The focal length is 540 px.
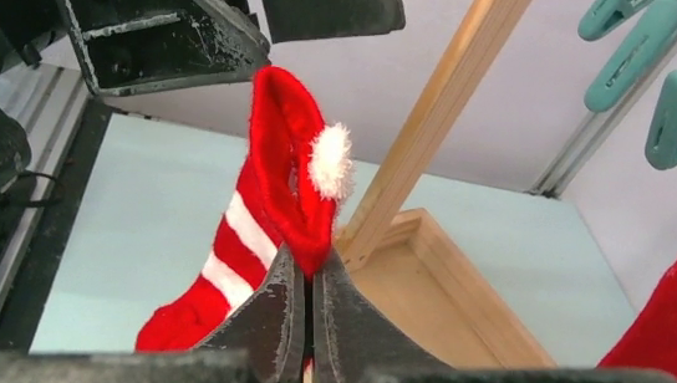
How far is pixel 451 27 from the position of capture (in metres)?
0.716

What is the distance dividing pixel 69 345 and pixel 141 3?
0.361 meters

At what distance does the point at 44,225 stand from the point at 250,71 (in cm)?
45.2

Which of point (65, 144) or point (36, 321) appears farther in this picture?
point (65, 144)

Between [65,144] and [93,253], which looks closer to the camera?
[93,253]

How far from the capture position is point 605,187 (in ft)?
2.682

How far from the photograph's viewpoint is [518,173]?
91.0cm

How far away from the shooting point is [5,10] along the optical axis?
10.87 inches

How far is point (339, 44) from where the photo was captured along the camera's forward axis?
2.353ft

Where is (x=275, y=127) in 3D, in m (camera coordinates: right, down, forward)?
(-0.017, -0.017, 0.144)

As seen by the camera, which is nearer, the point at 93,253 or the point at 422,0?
the point at 93,253

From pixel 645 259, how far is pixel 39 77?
0.833m

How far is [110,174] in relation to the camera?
59.7cm

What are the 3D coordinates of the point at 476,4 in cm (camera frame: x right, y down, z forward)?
(10.1, -13.9, 40.1)

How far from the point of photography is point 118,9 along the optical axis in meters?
0.194

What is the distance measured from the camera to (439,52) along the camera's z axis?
2.424ft

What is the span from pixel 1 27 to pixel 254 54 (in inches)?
7.52

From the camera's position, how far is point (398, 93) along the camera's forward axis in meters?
0.777

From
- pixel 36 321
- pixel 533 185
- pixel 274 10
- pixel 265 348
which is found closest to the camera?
pixel 265 348

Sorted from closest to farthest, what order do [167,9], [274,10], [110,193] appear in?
[167,9]
[274,10]
[110,193]

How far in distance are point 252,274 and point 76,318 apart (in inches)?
14.44

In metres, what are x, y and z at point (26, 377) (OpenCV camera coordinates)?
(-0.019, 0.011, 0.032)

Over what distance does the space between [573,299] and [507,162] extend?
0.265m
